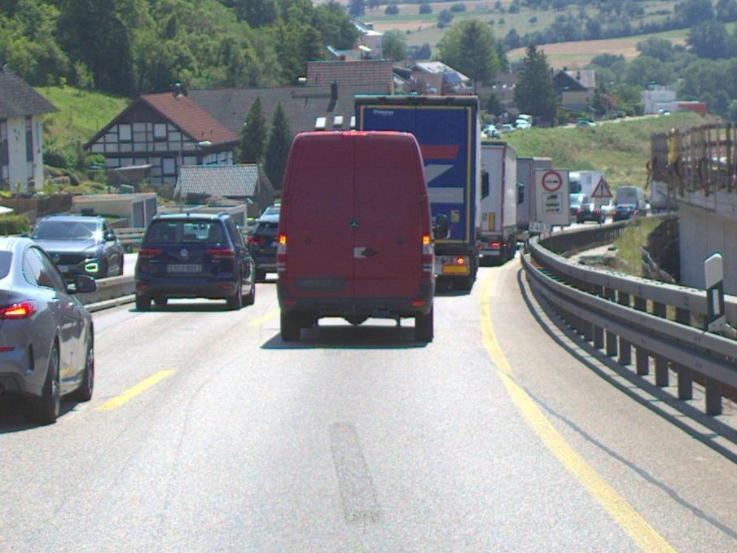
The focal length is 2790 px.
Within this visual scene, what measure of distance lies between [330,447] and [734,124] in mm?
55191

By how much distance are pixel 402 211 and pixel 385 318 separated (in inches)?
78.2

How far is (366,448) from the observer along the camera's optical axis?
18.9 m

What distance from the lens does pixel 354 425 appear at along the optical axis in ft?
68.5

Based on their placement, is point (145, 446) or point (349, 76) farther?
point (349, 76)

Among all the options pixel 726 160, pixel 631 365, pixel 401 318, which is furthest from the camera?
pixel 726 160

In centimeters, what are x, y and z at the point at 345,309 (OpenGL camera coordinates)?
(-27, -40, -3396)

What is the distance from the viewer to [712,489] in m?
16.1

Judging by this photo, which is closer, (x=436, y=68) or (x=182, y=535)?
(x=182, y=535)

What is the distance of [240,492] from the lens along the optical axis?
15762 millimetres

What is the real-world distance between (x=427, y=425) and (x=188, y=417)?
197 centimetres

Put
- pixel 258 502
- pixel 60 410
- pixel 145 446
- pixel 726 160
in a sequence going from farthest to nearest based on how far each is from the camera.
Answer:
pixel 726 160
pixel 60 410
pixel 145 446
pixel 258 502

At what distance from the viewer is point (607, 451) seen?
1871 centimetres

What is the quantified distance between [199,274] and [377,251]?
1259 centimetres

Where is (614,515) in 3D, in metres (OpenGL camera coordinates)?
(1.30, -1.25, -14.76)

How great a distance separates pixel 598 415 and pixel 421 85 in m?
36.3

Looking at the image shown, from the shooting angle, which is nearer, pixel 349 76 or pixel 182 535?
pixel 182 535

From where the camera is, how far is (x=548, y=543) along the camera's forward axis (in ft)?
44.5

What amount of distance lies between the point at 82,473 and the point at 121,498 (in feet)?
5.30

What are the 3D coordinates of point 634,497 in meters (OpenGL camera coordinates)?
(1.50, -1.23, -15.69)

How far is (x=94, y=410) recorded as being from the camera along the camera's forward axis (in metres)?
22.6

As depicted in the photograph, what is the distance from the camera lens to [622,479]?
16809mm

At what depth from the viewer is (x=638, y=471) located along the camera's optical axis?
17.3 meters
